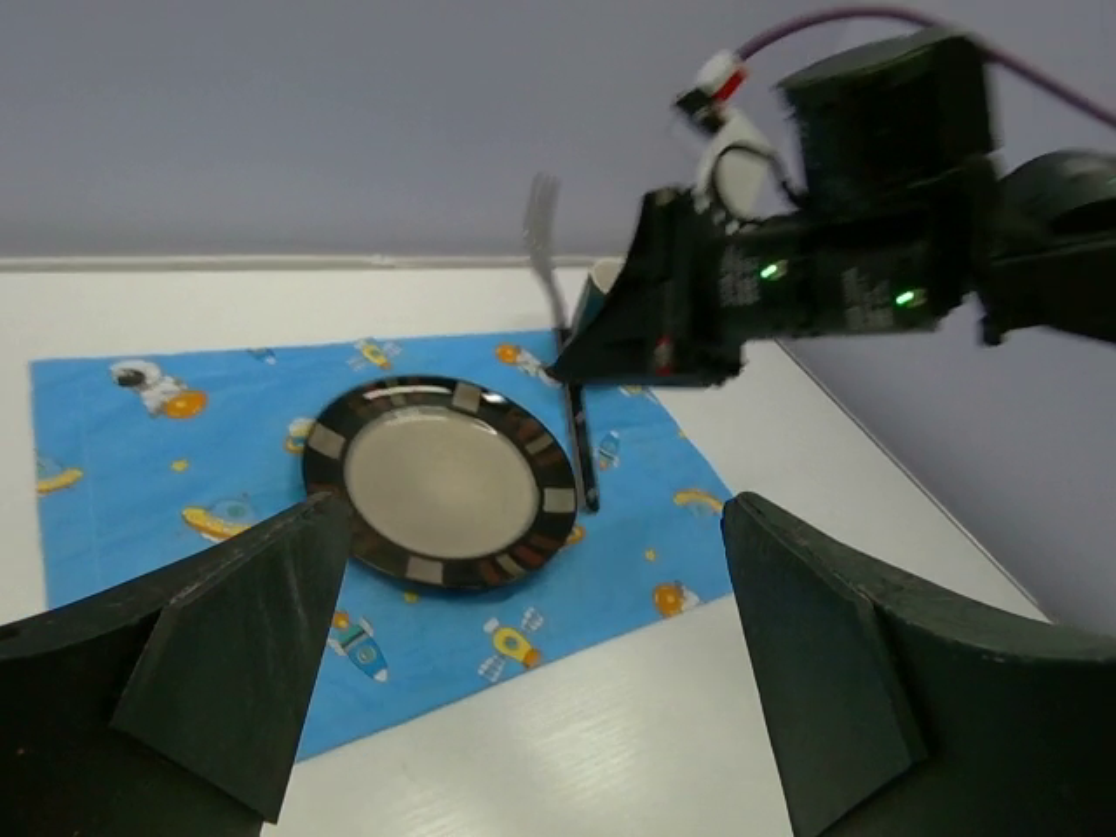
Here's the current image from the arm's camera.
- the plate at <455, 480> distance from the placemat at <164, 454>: 21.7 centimeters
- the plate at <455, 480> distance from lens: 56.8 centimeters
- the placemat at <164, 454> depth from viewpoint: 49.9 centimeters
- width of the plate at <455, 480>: 22.0 centimeters
